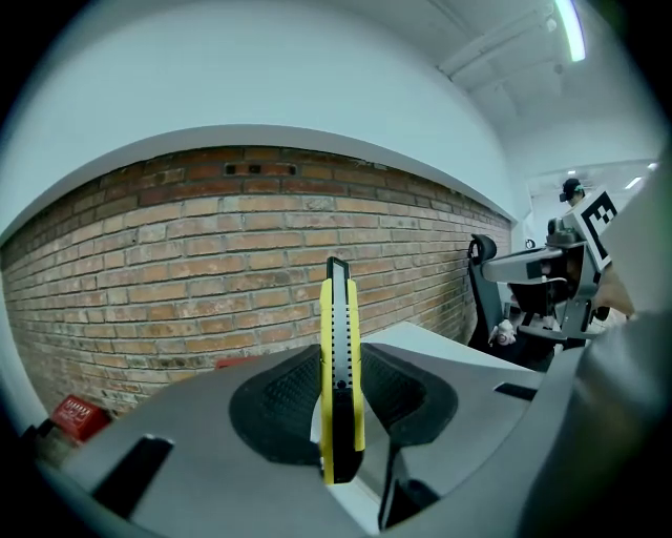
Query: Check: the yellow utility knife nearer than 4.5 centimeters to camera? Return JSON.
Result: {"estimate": false}
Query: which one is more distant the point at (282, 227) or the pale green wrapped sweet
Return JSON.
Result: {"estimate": null}
